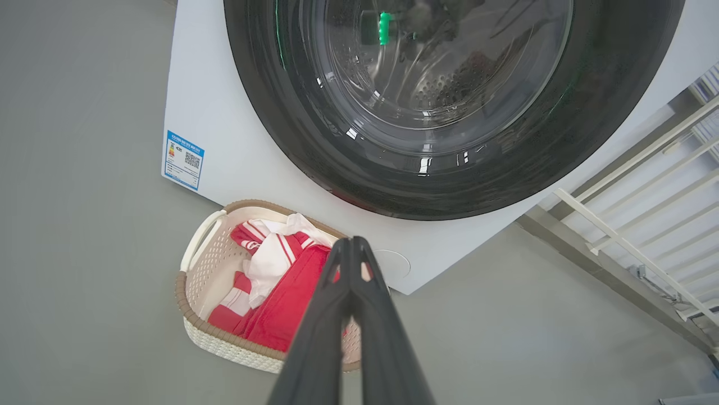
Q: How far is the spot at column 623, row 166 to the white railing located at column 611, row 233 in cm?
A: 35.9 cm
Q: How far is the clothes located at column 280, row 298 to the door located at column 314, row 140 in cm?
A: 24.0 cm
Q: How far is the spot at column 637, row 200 to the basket located at column 208, row 332 in cm?
A: 155.2 cm
Q: How far is the spot at column 482, row 259 to the spot at column 218, row 45 in cm?
A: 93.4 cm
Q: How far is the spot at column 458, row 195 to the spot at column 153, row 56 in cm?
A: 89.0 cm
